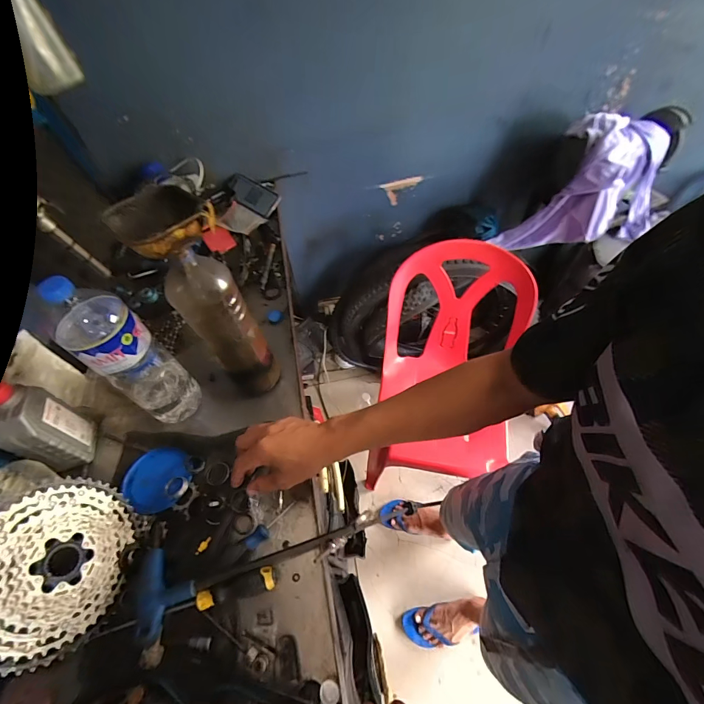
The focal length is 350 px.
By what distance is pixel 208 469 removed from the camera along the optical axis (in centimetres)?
56.5

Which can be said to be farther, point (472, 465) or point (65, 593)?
point (472, 465)

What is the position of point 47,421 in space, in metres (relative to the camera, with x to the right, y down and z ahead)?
(-0.447, 0.101, 0.512)

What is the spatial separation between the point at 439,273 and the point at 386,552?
949 mm

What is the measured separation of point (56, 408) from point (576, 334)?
2.261 ft

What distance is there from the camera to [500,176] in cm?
108.3

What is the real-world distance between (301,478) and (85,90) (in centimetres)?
88.9

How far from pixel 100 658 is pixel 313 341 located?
1035mm

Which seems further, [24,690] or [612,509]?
[24,690]

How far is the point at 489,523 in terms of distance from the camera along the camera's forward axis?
577 mm

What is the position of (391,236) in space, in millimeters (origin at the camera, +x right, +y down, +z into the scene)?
(141, -417, 1255)

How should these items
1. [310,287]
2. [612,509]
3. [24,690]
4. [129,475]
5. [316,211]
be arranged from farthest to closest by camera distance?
1. [310,287]
2. [316,211]
3. [129,475]
4. [24,690]
5. [612,509]

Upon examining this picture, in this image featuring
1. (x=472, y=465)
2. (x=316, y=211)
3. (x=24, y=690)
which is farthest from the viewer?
(x=316, y=211)

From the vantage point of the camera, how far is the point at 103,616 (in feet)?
1.460

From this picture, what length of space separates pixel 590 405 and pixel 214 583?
484 millimetres

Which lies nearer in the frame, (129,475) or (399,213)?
(129,475)

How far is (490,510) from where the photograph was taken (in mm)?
578

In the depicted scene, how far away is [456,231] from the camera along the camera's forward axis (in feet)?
4.147

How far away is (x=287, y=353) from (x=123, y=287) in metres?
0.391

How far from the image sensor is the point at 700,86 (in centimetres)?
107.6

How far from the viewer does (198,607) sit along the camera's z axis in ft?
1.475

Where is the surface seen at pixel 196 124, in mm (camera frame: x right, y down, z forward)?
(-367, -538, 824)

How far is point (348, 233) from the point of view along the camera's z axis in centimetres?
121.0
